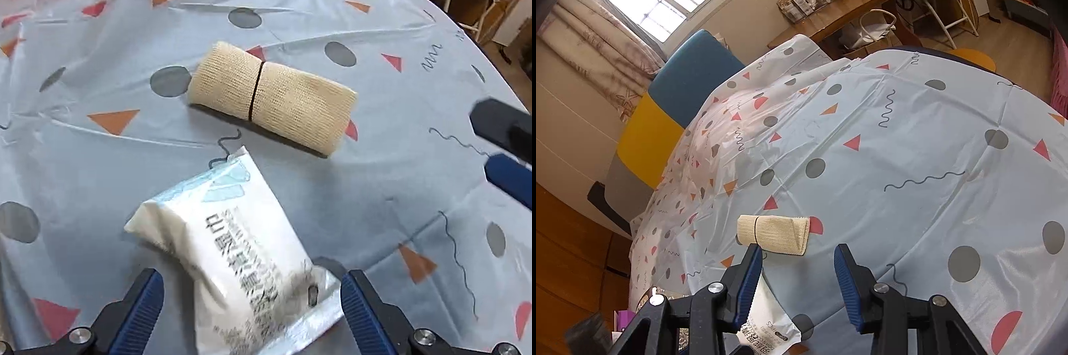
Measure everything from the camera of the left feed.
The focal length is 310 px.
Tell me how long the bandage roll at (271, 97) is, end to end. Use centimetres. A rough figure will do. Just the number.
11
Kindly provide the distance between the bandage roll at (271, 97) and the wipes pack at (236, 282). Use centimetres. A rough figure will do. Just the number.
12
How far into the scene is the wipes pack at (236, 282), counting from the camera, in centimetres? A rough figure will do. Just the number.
14
